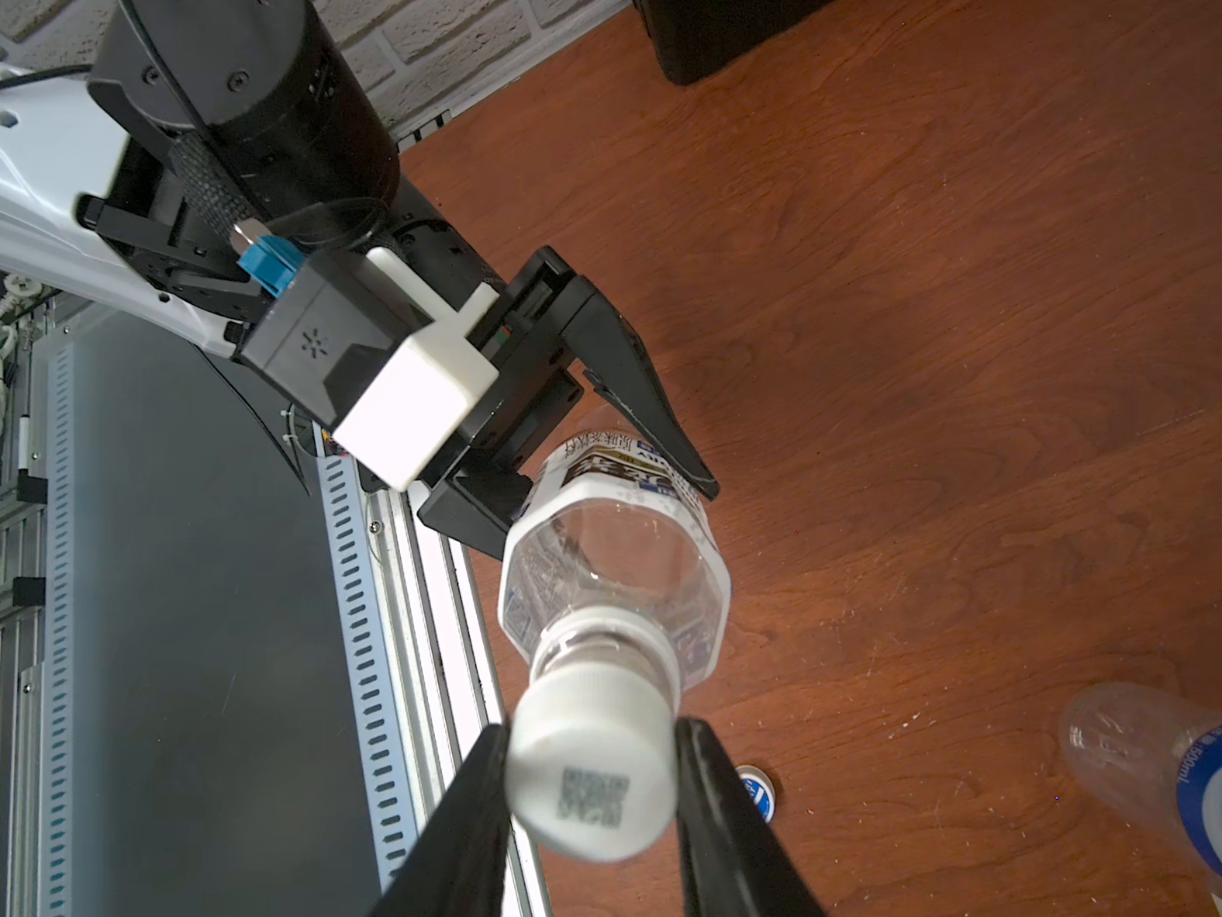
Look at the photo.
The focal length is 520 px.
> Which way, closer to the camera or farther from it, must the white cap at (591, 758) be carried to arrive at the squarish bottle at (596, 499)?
farther
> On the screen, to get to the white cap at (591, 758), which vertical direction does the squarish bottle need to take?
down
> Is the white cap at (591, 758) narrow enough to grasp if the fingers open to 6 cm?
yep
